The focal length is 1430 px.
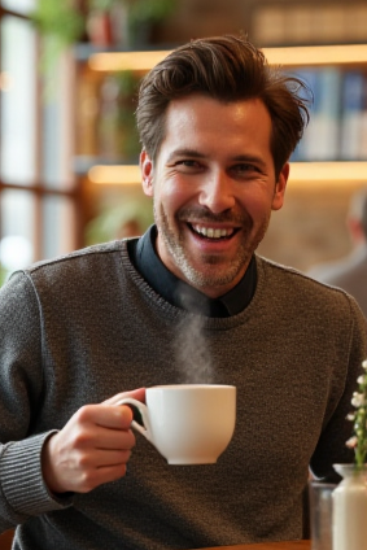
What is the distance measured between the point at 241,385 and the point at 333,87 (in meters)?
4.89

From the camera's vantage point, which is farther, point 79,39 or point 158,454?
point 79,39

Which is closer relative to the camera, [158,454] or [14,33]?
[158,454]

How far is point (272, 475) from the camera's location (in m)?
1.85

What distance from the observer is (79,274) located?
6.19ft

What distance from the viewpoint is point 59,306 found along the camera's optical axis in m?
1.84

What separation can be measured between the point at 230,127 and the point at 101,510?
0.51 metres

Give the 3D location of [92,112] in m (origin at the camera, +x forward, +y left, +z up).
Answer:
(6.96, 0.44, 0.79)

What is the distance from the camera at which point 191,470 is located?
1795 mm

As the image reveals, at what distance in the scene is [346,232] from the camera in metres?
6.88

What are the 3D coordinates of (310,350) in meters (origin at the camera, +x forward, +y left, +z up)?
(1.95, -0.17, -0.10)

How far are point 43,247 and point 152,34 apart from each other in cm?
116

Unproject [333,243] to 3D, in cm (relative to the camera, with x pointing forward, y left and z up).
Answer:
(690, -73, 15)

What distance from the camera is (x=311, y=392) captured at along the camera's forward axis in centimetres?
191

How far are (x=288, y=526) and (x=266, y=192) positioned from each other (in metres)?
0.44

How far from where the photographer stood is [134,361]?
6.03 ft

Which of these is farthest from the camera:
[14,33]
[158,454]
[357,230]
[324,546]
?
[14,33]

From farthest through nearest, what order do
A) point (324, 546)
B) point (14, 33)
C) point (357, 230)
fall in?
point (14, 33)
point (357, 230)
point (324, 546)

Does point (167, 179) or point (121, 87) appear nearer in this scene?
point (167, 179)

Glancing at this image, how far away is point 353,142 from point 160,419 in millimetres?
5195

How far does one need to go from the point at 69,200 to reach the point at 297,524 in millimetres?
5264

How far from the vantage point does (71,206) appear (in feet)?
23.3

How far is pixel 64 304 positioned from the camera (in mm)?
1847
